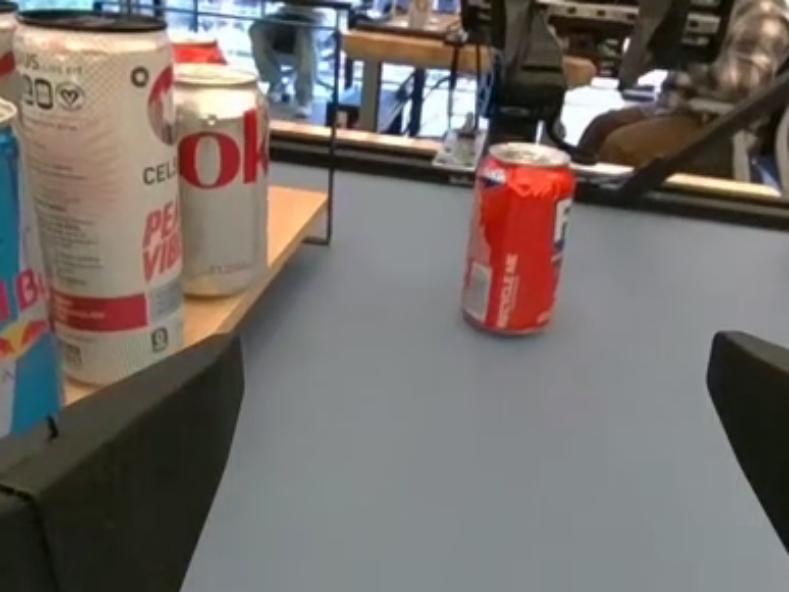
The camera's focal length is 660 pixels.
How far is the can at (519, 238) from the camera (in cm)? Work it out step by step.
True span ≈ 6.3 cm
Endpoints: (470, 233), (563, 244)
Apparent span = sqrt((563 - 470)^2 + (244 - 233)^2) = 94 px
Depth = focal length * true span / apparent span = 660 * 6.3 / 94 = 44.2 cm
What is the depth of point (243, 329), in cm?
44.4
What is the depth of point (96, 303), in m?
0.274
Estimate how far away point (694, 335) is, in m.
0.499
